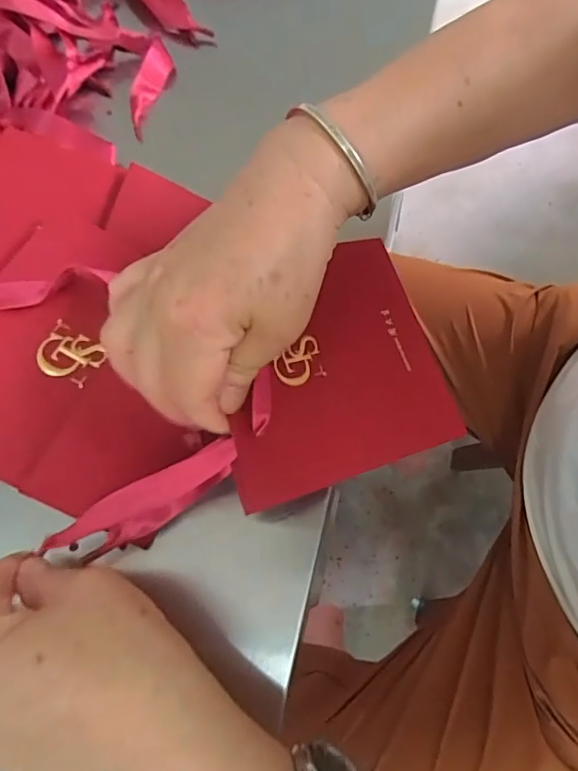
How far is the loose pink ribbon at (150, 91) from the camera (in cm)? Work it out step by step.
Endpoints: (157, 36), (140, 140)
Actual size ~ 8.0 cm
Size in the image = sqrt((157 - 140)**2 + (140 - 36)**2) = 105 px
Focal length ~ 510 px
Distance = focal length * actual size / size in the image = 510 * 8.0 / 105 = 38.9 cm
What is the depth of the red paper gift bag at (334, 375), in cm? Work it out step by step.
Endpoints: (232, 471), (450, 389)
Actual size ~ 13.4 cm
Size in the image = sqrt((450 - 232)**2 + (471 - 389)**2) = 233 px
Distance = focal length * actual size / size in the image = 510 * 13.4 / 233 = 29.3 cm
